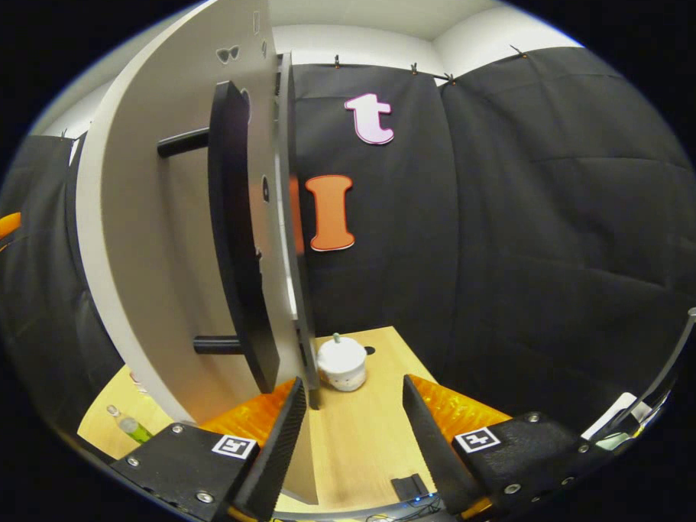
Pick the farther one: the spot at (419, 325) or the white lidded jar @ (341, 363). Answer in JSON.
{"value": "spot at (419, 325)"}
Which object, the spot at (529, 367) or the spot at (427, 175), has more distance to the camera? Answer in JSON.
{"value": "spot at (427, 175)"}
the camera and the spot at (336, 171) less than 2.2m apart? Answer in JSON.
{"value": true}
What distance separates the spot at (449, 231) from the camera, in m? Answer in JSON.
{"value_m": 1.021}
